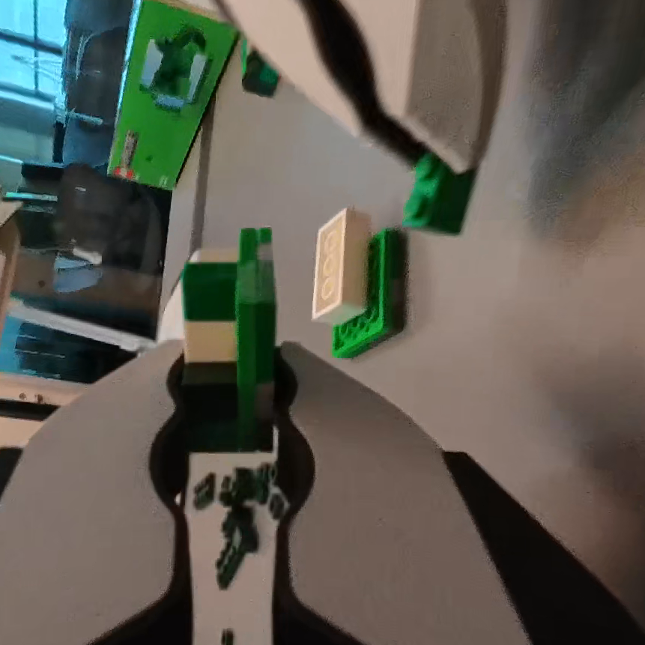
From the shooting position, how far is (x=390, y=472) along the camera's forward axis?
92 mm

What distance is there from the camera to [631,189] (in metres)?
0.12

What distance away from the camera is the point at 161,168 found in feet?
2.15

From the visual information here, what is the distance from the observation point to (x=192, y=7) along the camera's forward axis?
1.479 ft

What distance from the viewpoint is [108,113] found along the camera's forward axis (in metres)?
3.67

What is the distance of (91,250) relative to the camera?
136.59 inches

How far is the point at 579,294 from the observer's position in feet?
0.42

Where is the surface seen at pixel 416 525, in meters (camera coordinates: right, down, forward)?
(0.012, 0.028, 0.082)

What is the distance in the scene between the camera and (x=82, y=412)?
9.6 centimetres

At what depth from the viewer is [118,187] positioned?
3.23 metres
